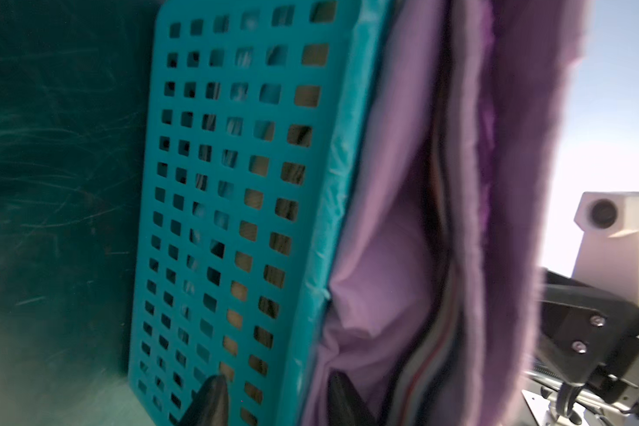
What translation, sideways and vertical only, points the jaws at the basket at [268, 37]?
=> Left 0.4 centimeters / up 8.9 centimeters.
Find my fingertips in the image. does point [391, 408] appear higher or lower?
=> Lower.
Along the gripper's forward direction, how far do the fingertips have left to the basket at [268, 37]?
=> Approx. 3.3 centimeters.
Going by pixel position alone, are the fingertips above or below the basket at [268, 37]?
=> Below.
